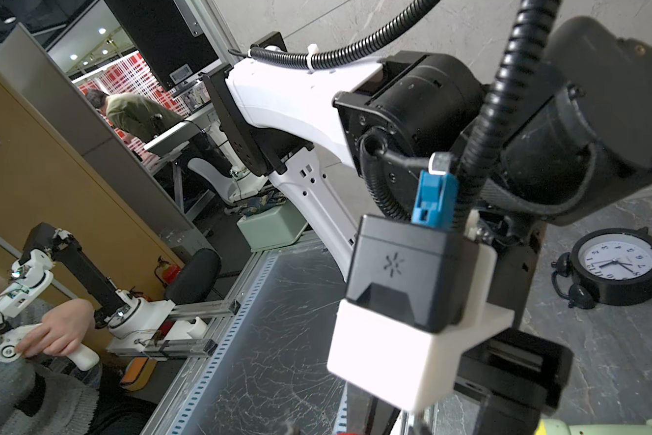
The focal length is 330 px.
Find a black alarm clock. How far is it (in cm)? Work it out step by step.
Location: (616, 267)
Opposite edges: (610, 228), (616, 304)
Span in pixels = sqrt((616 - 610)^2 + (304 - 228)^2) = 76 px
Real span: about 10.8 cm
Depth = focal length * real span / span in pixels = 330 * 10.8 / 76 = 46.9 cm
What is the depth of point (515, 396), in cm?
13.7
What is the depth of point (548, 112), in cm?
12.9
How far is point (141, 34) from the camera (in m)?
0.671
